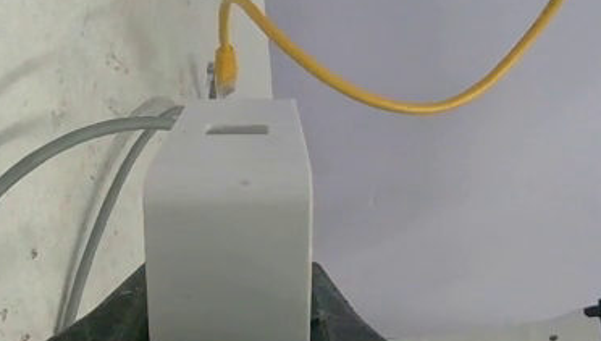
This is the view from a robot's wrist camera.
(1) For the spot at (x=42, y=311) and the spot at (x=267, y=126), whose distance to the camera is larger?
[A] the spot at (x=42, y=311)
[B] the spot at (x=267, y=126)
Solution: [A]
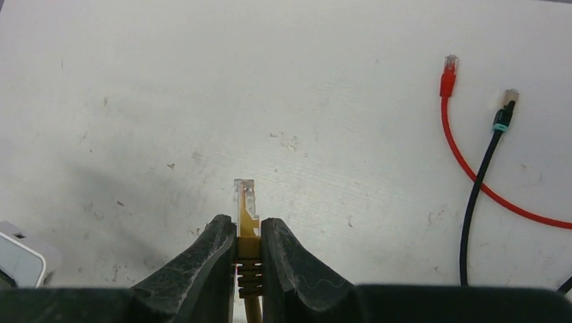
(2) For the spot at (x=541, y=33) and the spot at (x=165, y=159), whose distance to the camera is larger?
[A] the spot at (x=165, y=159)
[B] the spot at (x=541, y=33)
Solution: [A]
